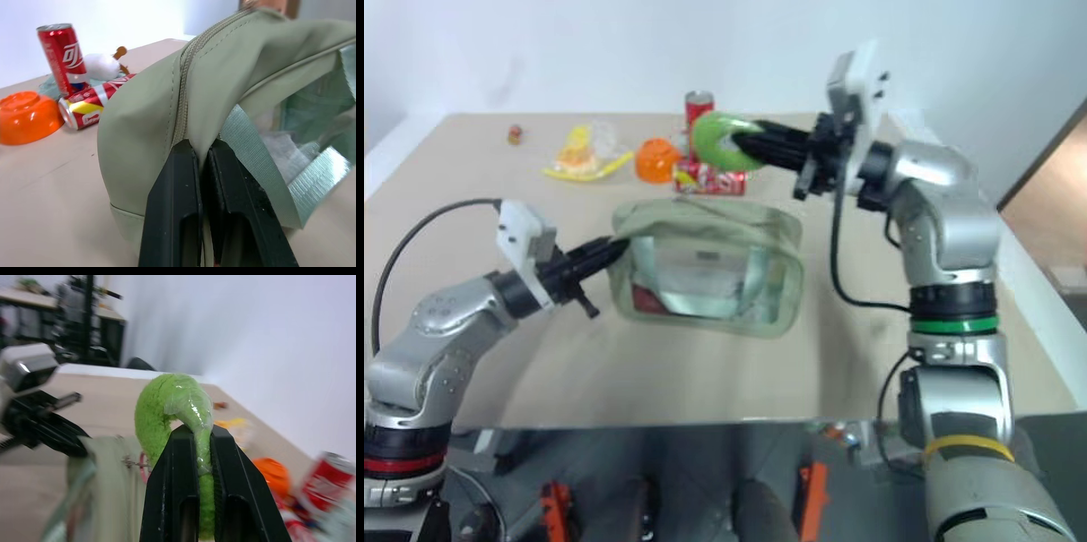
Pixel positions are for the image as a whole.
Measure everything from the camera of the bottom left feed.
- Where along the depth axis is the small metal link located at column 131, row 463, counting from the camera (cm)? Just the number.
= 22.1
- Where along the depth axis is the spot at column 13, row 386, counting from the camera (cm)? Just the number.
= 20.9
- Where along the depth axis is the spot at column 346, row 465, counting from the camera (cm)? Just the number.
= 33.5
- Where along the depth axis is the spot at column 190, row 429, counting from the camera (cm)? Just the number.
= 8.6
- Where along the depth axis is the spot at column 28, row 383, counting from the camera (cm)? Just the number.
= 21.3
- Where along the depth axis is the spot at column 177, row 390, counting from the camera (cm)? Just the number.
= 9.9
